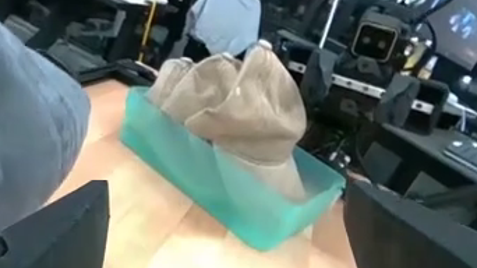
Relative to where the hand is now, is the hat seen at (251,124) left or right?
Right.
If the gripper moves 60cm in the direction it points, is it still short of the hat seen at (251,124), or not? Reply YES or NO.
NO.
